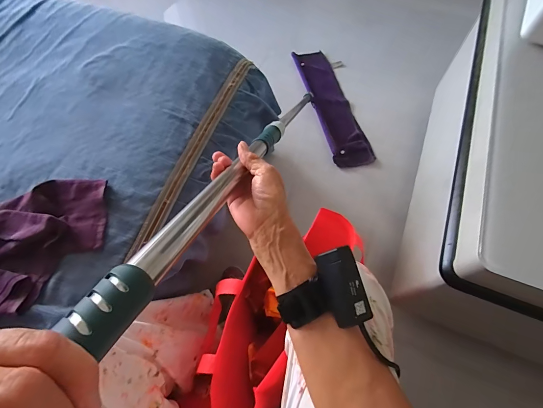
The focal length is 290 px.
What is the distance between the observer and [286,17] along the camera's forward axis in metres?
1.728

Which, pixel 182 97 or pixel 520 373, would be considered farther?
pixel 520 373

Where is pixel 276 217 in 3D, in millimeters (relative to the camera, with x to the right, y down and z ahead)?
(5, 15, 316)

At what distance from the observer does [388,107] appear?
1.083m

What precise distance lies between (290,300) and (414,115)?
98.4cm

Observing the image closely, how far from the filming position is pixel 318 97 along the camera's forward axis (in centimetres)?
108.2

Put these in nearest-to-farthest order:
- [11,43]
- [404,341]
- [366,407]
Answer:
[366,407] < [11,43] < [404,341]

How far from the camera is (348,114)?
107.5 cm

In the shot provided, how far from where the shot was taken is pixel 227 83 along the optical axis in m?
0.616

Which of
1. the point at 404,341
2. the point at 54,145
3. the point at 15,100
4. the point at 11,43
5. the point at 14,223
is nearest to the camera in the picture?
the point at 14,223

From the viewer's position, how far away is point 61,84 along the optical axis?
1.965ft

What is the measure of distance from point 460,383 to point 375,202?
697mm

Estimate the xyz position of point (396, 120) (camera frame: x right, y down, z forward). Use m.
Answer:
(0.446, -0.299, 1.047)

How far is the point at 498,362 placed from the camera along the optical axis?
3.102 ft

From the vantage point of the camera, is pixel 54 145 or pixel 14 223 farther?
pixel 54 145

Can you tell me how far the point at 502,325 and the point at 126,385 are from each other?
1148 millimetres

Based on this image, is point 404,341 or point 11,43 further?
point 404,341

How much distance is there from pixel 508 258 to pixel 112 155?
2.321 ft

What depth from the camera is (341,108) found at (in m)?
1.075

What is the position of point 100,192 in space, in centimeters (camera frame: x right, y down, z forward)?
(-27.0, -1.7, 46.1)

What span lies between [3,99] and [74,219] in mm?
349

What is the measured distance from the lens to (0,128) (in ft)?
1.805

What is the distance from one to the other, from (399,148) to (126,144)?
0.849 meters
